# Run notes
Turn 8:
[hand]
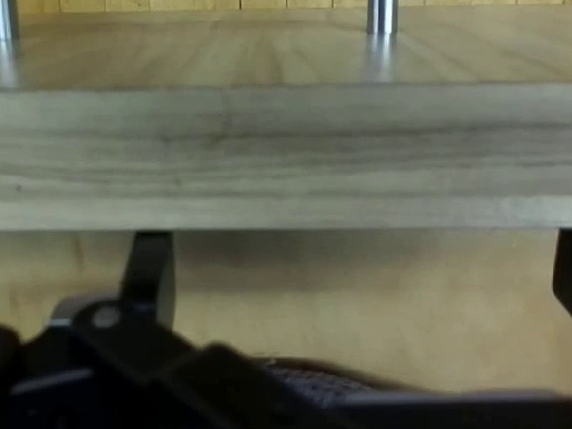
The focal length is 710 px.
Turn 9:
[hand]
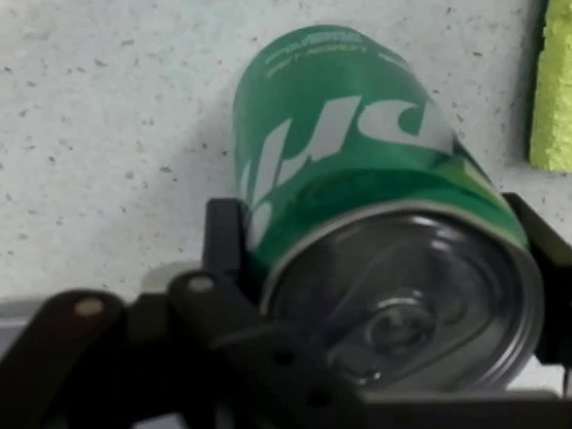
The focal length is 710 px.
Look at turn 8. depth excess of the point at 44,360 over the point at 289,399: 21 millimetres
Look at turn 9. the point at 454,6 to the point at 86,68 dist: 111 millimetres
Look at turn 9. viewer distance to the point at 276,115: 168 millimetres
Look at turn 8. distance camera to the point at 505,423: 98 millimetres
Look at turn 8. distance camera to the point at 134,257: 137 millimetres
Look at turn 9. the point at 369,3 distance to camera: 208 millimetres
